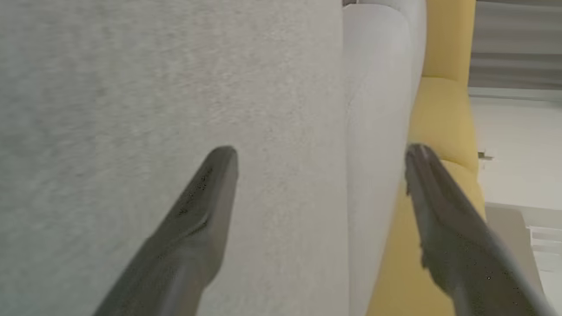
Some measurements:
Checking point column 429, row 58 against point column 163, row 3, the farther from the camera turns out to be point column 429, row 58.
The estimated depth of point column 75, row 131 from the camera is 0.4 feet.
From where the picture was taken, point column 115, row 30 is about 0.4 feet away.
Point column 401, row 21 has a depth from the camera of 4.6 feet.
